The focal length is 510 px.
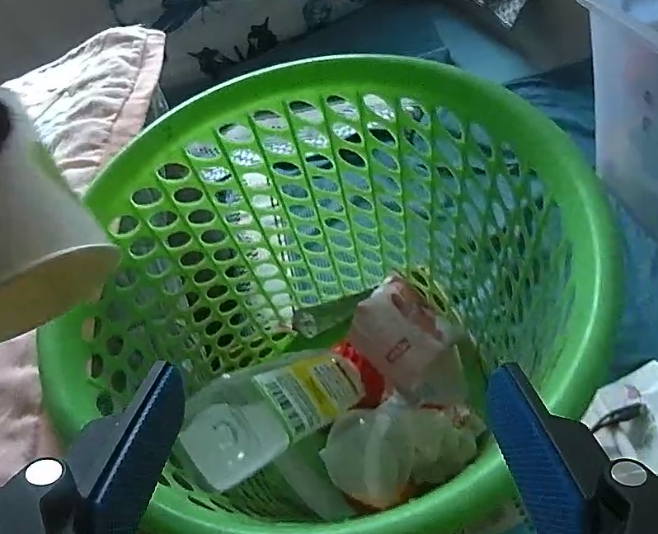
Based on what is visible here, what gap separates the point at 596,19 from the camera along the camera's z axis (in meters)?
0.435

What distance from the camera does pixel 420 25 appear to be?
97.9cm

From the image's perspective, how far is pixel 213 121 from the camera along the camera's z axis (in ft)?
0.978

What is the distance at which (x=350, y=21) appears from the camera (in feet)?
3.524

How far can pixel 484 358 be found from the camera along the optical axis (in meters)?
0.374

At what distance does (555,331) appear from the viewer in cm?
21.3

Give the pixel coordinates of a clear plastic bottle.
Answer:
(266,414)

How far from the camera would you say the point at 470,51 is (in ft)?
2.801

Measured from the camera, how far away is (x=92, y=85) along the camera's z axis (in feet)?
1.360

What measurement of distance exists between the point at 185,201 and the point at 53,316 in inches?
6.33

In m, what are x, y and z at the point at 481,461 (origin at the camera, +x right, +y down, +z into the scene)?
(0.050, 0.065, 0.154)

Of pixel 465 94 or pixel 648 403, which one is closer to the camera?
pixel 465 94

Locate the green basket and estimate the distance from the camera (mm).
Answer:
(594, 235), 186 mm

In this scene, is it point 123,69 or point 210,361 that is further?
point 123,69

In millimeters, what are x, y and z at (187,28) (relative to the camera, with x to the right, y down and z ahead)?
(-323, -535, 1028)

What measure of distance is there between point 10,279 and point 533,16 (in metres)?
0.813

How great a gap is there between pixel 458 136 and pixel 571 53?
62.6 centimetres

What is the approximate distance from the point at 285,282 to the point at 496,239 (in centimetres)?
17.8

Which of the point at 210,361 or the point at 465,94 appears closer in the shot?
the point at 465,94
